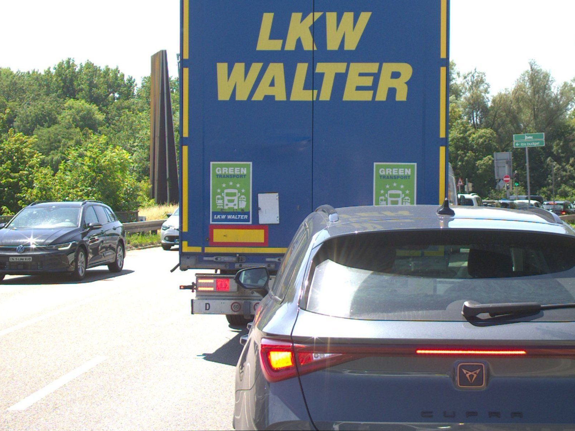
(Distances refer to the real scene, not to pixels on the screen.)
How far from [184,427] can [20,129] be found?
39502 millimetres

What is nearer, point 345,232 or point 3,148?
point 345,232

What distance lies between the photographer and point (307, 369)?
4319mm

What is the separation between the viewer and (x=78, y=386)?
9700mm

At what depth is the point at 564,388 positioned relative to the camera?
4232 millimetres

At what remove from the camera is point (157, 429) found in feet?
26.5

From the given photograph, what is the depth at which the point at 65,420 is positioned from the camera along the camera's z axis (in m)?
8.30

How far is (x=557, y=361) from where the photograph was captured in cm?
422

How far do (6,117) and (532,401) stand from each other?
45.4 m

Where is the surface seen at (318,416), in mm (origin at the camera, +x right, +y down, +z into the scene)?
(107, 693, 4281)

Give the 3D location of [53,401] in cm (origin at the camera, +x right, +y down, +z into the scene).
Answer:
(-173, 137, 911)

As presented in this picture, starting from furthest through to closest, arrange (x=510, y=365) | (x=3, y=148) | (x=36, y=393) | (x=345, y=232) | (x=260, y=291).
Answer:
(x=3, y=148) → (x=36, y=393) → (x=260, y=291) → (x=345, y=232) → (x=510, y=365)

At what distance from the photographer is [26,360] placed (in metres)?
11.5

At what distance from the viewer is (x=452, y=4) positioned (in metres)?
13.7

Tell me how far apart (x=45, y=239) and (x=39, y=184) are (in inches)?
949

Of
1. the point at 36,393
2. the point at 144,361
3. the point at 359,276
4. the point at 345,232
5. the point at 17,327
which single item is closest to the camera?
the point at 359,276

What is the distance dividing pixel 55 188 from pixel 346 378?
39254 mm

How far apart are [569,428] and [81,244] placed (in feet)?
62.3

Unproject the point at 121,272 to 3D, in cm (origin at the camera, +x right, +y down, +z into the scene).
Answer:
(-337, 115, 2491)

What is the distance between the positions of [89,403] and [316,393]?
16.7ft

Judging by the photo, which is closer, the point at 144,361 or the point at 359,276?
the point at 359,276

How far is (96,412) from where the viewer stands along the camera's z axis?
339 inches

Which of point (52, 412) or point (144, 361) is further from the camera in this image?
point (144, 361)
